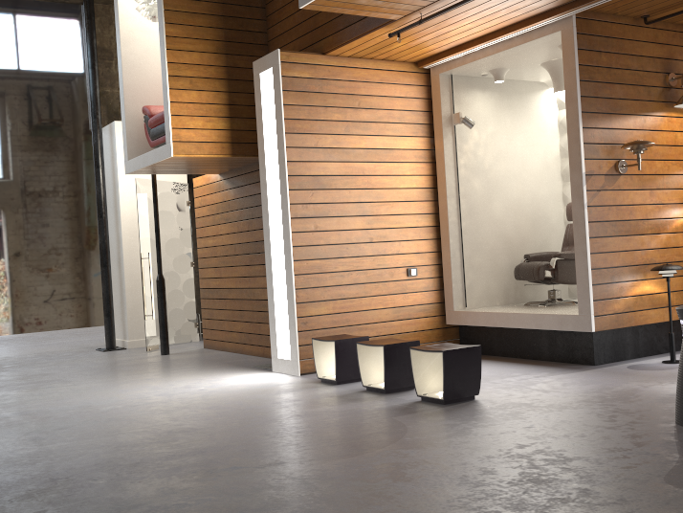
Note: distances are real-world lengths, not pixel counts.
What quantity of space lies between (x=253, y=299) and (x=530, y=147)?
11.8ft

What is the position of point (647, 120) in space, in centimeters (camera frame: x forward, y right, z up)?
(757, 276, 123)

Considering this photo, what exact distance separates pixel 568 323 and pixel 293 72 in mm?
3456

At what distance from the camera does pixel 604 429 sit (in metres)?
4.85

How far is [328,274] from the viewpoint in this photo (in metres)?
8.19

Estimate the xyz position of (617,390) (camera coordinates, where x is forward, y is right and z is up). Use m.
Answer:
(6.10, 2.01, -0.97)

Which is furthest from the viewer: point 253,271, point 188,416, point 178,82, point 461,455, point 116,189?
point 116,189

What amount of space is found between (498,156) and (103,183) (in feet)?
19.1

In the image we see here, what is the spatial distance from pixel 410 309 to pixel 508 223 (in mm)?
1501

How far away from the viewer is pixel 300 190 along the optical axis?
806 cm

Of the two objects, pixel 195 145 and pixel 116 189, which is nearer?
pixel 195 145

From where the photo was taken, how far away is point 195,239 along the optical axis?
43.8 ft

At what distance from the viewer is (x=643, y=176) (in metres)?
7.52

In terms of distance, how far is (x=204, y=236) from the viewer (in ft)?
36.5

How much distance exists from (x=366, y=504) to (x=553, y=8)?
4927mm

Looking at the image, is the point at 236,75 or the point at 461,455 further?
the point at 236,75

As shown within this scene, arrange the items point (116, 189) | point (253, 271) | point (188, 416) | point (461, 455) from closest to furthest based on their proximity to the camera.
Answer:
point (461, 455), point (188, 416), point (253, 271), point (116, 189)

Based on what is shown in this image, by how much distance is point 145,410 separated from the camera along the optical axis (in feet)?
21.8

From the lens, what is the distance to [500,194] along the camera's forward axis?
29.9 ft

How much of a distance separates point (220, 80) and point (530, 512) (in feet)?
21.5

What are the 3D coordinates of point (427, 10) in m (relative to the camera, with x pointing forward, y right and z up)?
(6.92, 0.70, 2.01)

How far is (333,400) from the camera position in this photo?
21.3 feet
